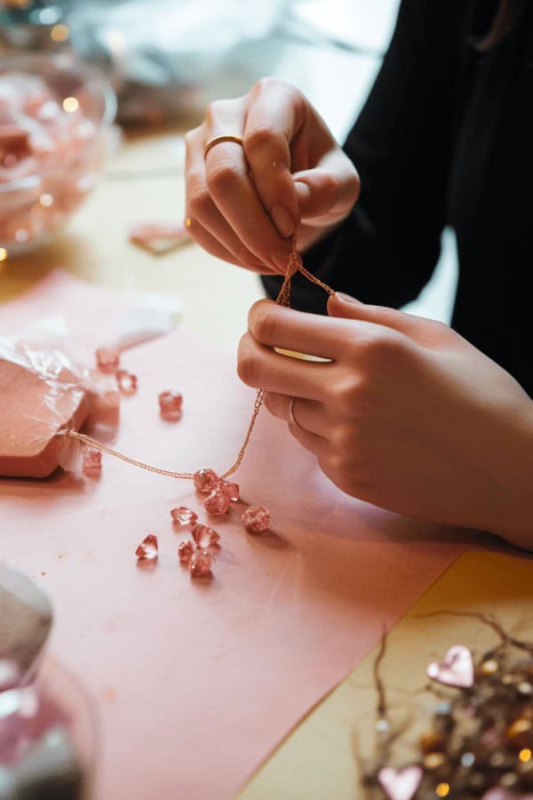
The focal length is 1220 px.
> For my lab report, what is the width of the pink heart-shaped gem at (454,668)? [inches]
About 0.7 inches across.
